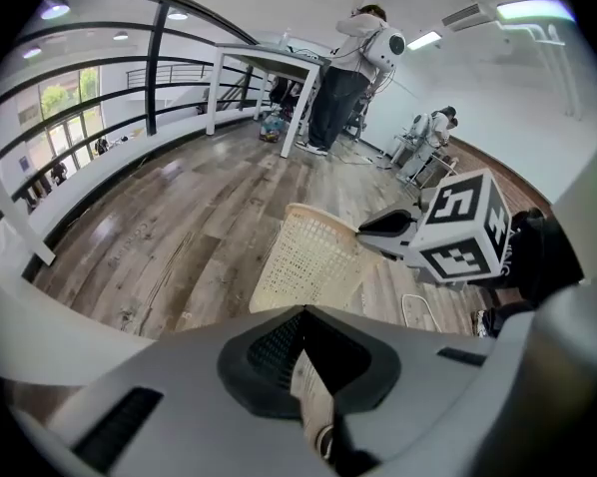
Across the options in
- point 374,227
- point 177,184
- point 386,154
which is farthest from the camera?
point 386,154

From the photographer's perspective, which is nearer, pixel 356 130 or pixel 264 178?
pixel 264 178

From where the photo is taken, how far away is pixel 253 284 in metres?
0.457

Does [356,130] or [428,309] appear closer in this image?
[428,309]

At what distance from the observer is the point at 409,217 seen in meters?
0.173

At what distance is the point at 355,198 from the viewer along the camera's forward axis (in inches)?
42.92

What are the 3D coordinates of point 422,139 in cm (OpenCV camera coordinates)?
(195.0, -155.0, 165.4)

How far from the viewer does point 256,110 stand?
5.437 feet

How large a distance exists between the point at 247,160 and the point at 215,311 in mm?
927

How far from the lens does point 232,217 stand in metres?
0.589

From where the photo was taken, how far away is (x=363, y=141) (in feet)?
12.679

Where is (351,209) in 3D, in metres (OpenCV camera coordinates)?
(0.359, -0.198, 0.959)

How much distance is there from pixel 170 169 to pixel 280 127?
3.436 ft

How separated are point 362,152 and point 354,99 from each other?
1716 mm

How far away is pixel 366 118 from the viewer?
3.342 metres

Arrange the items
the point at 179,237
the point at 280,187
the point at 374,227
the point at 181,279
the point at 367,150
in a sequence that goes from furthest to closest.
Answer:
the point at 367,150, the point at 280,187, the point at 179,237, the point at 181,279, the point at 374,227

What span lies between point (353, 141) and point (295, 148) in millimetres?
2966

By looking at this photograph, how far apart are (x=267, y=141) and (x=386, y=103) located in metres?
4.257

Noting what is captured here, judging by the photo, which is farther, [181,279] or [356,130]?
[356,130]

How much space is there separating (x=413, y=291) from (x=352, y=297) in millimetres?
429

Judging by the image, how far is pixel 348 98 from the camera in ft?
3.450

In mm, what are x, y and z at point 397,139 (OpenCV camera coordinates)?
(3063, -3057, 3561)

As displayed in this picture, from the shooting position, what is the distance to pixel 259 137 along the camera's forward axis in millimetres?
1282
